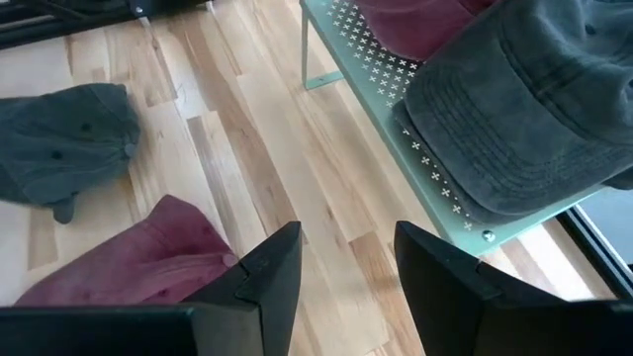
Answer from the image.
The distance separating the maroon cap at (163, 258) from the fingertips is 30.9 centimetres.
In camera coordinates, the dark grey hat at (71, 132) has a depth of 39.4 centimetres.
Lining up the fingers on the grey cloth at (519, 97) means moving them 12.2 centimetres right and 3.1 centimetres up.
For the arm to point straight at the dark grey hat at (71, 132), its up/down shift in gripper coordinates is 2.9 centimetres down.
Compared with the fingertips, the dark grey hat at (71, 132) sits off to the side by 32.4 centimetres left.
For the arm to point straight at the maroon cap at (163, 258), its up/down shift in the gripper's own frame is 14.8 centimetres down.
